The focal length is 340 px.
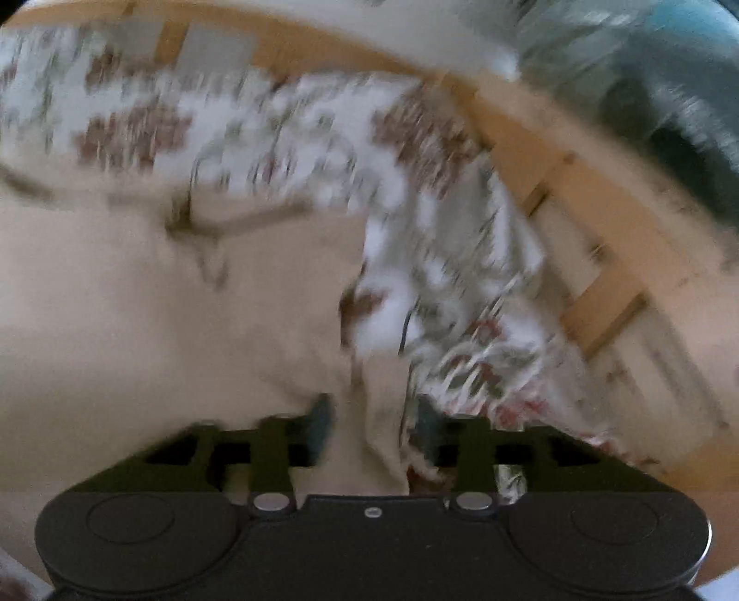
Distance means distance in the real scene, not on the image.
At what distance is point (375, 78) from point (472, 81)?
0.25 m

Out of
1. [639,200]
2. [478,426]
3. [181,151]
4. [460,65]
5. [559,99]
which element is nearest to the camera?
[478,426]

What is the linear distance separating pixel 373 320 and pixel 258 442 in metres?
0.15

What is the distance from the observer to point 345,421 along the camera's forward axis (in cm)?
15.8

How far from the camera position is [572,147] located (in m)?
0.33

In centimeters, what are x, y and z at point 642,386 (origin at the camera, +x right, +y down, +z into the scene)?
(23.3, 5.8, 22.8)

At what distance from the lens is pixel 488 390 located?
161 mm

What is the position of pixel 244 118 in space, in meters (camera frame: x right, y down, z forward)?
(-0.158, -0.242, 0.345)

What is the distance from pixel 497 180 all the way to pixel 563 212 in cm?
9.7

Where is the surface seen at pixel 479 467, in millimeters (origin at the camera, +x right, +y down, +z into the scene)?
(22, 32, 67)

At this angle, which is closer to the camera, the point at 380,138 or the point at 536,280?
the point at 536,280

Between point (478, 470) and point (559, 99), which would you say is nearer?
point (478, 470)

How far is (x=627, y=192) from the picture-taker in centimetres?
25.7

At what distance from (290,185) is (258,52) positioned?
368 millimetres

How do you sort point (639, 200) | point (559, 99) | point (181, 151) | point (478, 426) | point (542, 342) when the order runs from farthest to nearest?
point (559, 99) → point (181, 151) → point (639, 200) → point (542, 342) → point (478, 426)

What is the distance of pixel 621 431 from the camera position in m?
0.23

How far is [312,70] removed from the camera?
474 mm

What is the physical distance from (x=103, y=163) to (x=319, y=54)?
0.41m

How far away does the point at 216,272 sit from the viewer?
22.1 centimetres

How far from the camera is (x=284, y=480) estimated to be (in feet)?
0.20

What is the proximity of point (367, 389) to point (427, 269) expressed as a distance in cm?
15.8

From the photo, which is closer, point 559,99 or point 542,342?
point 542,342

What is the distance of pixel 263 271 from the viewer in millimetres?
234
